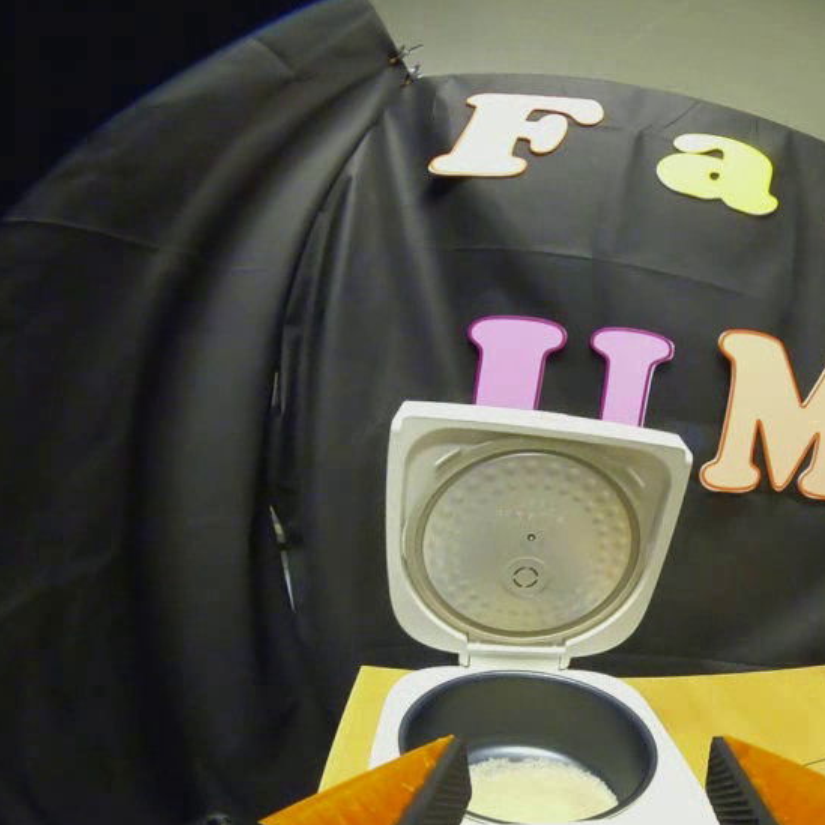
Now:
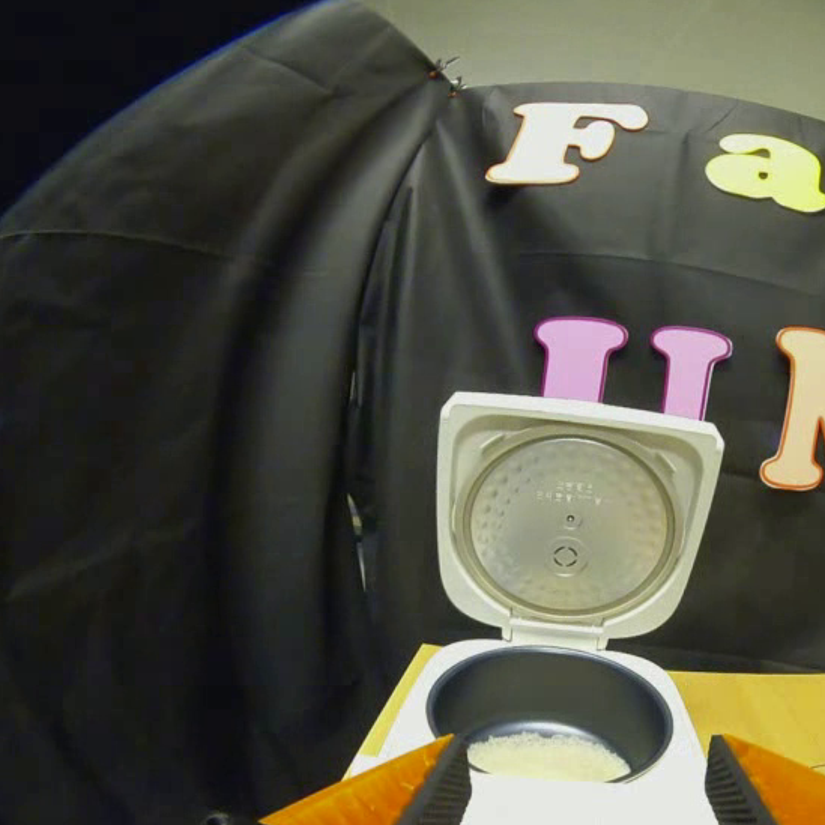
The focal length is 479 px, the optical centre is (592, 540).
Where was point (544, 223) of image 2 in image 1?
[485, 217]
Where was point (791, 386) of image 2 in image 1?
[730, 389]
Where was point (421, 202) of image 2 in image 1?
[359, 192]
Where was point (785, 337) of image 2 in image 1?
[726, 339]
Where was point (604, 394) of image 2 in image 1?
[540, 398]
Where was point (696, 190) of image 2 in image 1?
[646, 188]
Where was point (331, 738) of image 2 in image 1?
[275, 770]
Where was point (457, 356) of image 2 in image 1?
[388, 358]
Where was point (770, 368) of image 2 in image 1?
[710, 371]
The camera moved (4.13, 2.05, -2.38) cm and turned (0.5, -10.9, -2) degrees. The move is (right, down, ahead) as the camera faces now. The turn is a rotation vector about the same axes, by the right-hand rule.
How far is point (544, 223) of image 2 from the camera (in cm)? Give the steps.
Same point in image 1: (485, 217)
Lens distortion: too large to triangulate
Depth by eye ≈ 63.5 cm
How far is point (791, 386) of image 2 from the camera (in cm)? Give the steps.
Same point in image 1: (730, 389)
Lens distortion: too large to triangulate
Depth by eye ≈ 65.5 cm
